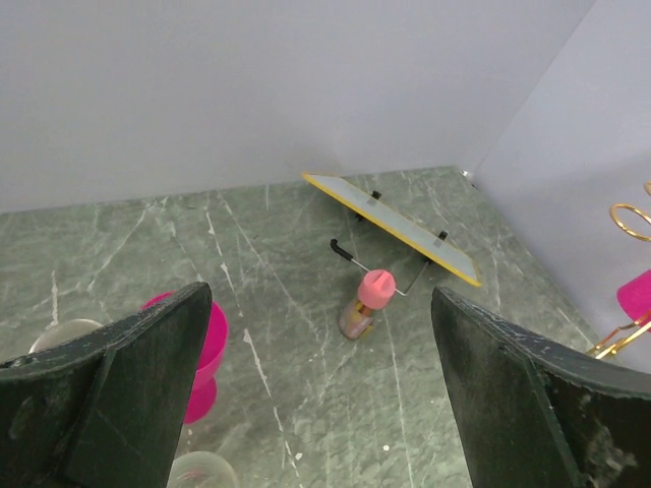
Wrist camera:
Question: What's the range from the camera to the spot at pixel (x=68, y=226) in cm? Digits only.
Answer: 57.7

Question: What's the range from the camera to the spot at pixel (x=496, y=104) in cm? Digits only.
Answer: 79.9

Question: What's the range from the camera to the spot at pixel (x=529, y=161) in cm? Digits only.
Answer: 82.8

Question: What's the range from the camera to the spot at pixel (x=68, y=171) in cm? Digits only.
Answer: 55.7

